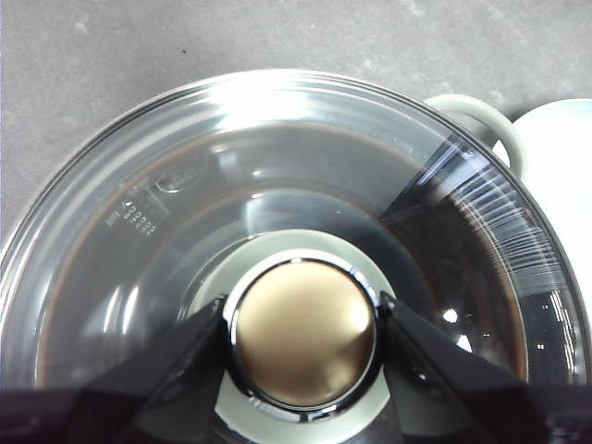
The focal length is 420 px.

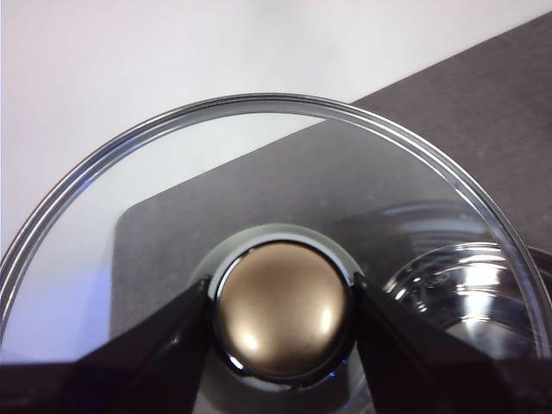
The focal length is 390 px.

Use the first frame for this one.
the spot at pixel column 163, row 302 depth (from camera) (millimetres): 195
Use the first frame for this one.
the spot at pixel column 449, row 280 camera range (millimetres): 207
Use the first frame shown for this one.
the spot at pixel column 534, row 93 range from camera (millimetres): 371
